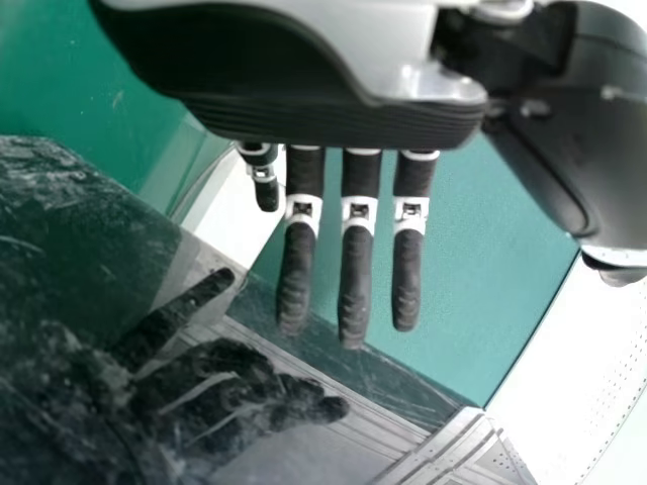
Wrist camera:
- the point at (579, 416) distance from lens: 59.9 cm.
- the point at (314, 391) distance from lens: 11.4 cm.
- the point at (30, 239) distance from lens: 8.9 cm.
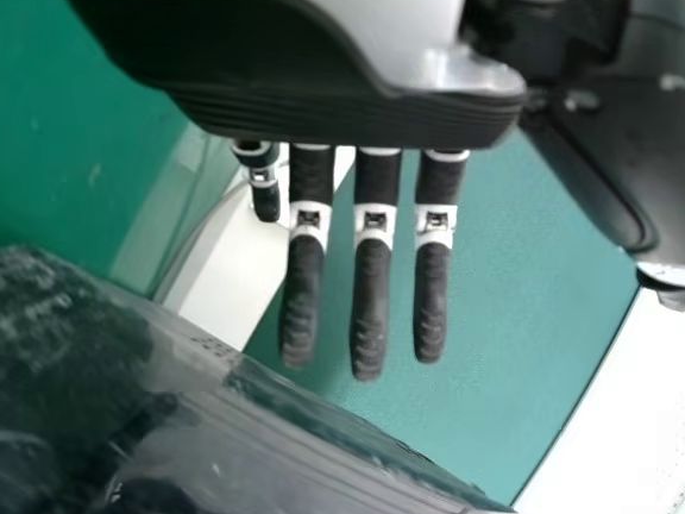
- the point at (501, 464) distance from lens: 56.1 cm.
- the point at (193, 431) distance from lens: 13.1 cm.
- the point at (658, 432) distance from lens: 60.1 cm.
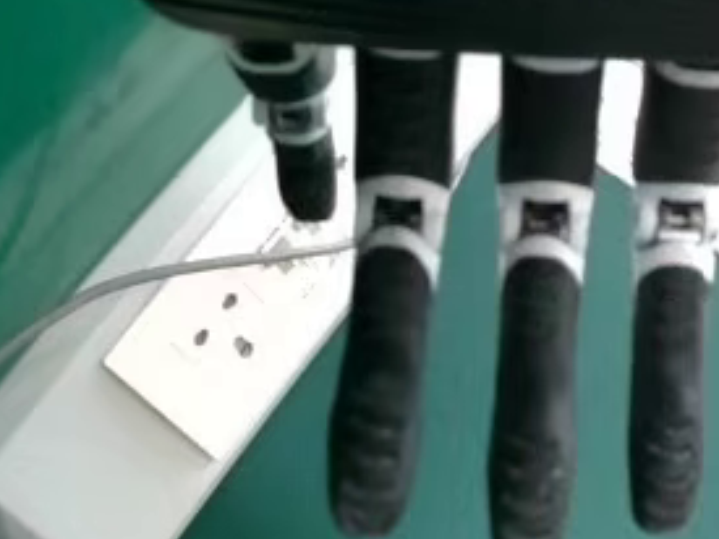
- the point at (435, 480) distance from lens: 47.9 cm.
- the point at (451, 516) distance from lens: 47.7 cm.
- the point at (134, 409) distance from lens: 47.3 cm.
